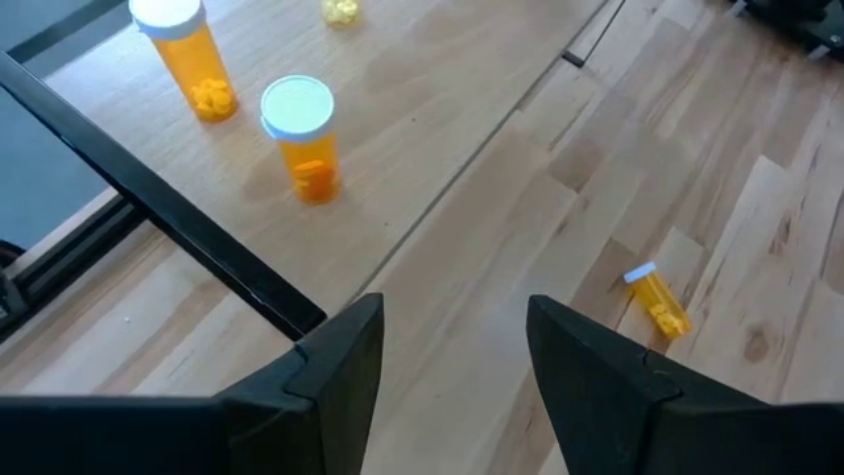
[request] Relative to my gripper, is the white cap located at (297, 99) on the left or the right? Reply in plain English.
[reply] In this image, the white cap located at (297, 99) sits on the gripper's left.
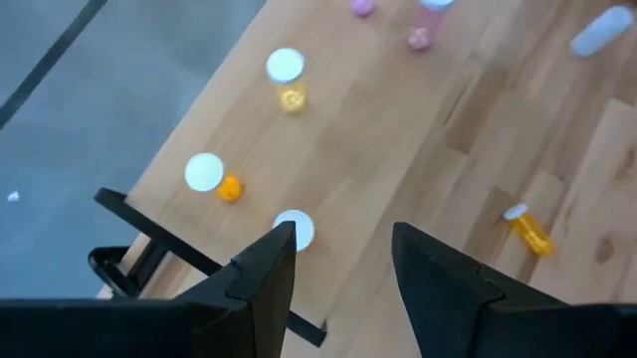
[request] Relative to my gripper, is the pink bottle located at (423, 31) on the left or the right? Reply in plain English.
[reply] In this image, the pink bottle located at (423, 31) sits on the gripper's right.
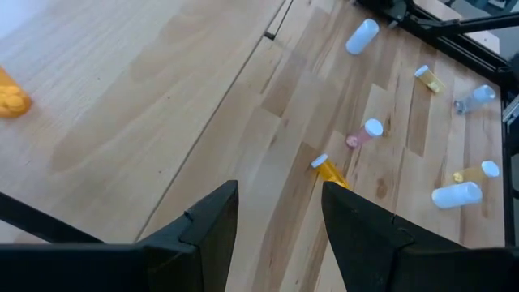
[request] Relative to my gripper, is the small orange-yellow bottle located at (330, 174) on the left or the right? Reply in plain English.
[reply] In this image, the small orange-yellow bottle located at (330, 174) sits on the gripper's right.
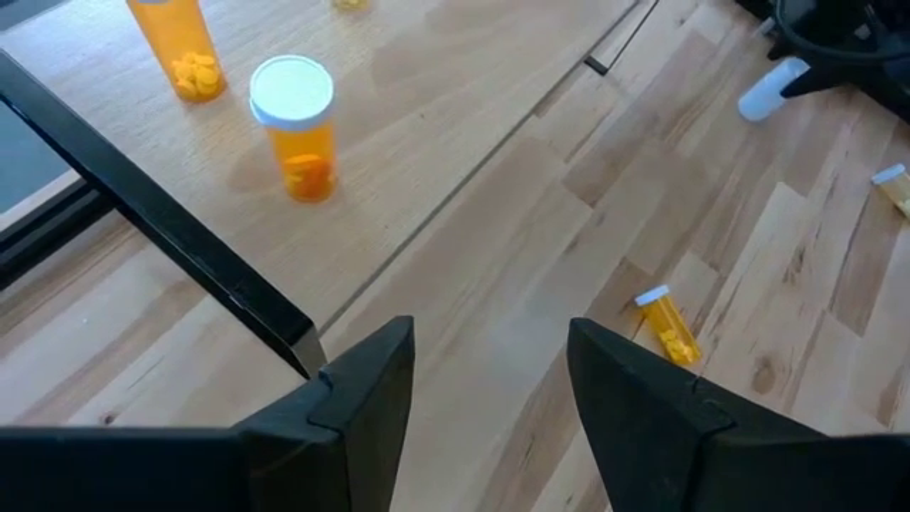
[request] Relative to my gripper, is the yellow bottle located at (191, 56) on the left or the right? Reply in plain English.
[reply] In this image, the yellow bottle located at (191, 56) sits on the gripper's left.
